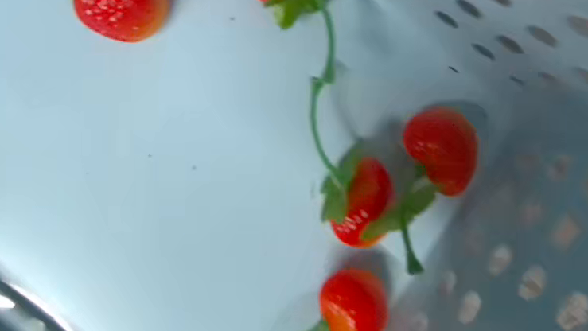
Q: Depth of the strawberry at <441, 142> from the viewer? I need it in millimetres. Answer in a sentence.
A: From where the picture was taken, the strawberry at <441, 142> is about 171 mm away.
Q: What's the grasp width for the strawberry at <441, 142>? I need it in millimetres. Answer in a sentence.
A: The strawberry at <441, 142> measures 25 mm across.
